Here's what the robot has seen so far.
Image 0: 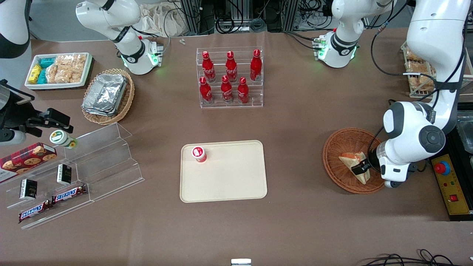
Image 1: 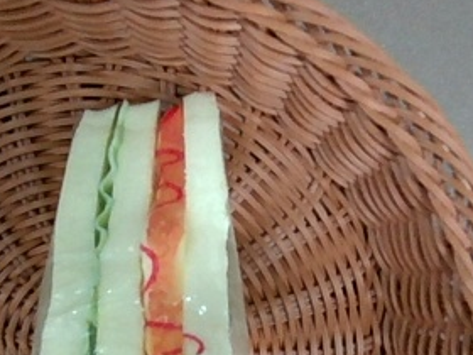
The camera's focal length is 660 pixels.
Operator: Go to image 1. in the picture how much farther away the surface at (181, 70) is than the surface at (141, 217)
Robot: 5.0 cm
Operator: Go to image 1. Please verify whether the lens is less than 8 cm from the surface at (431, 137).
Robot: no
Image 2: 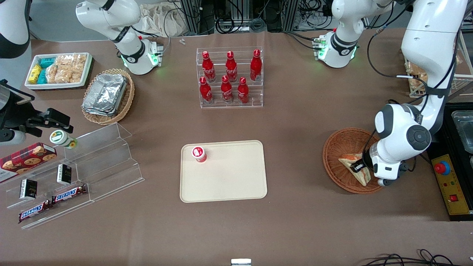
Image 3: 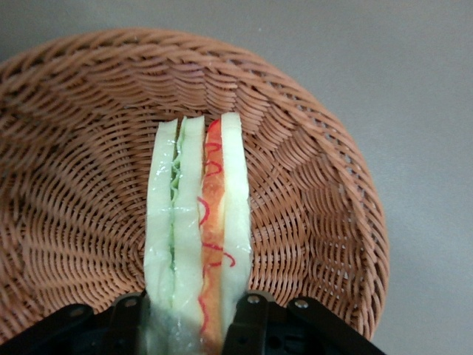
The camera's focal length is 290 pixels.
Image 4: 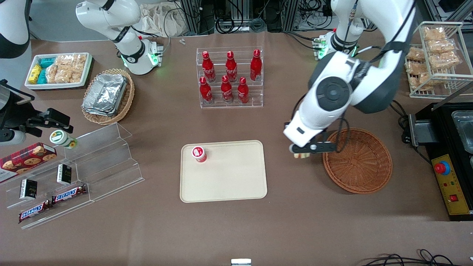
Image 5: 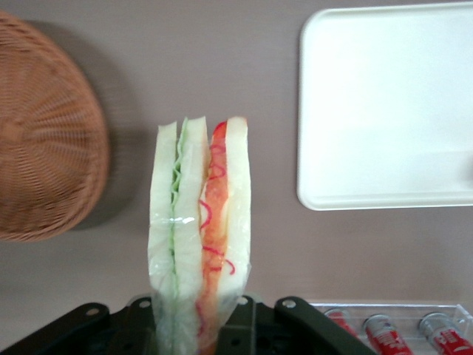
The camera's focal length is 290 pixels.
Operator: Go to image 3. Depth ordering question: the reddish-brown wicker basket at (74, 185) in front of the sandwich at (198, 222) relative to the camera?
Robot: no
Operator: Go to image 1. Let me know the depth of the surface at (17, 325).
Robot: 24.9 cm
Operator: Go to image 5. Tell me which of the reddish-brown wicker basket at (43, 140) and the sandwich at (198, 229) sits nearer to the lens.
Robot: the sandwich
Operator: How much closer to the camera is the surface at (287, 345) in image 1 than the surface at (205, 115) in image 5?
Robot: 15.1 cm
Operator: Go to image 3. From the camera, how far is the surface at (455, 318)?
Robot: 25.7 cm
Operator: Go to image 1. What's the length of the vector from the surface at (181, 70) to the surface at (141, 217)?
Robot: 7.0 cm
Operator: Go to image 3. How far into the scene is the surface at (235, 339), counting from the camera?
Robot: 8.8 cm
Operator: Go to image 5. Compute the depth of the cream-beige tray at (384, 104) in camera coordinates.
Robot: 38.6 cm
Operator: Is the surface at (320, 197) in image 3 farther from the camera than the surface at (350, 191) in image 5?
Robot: no
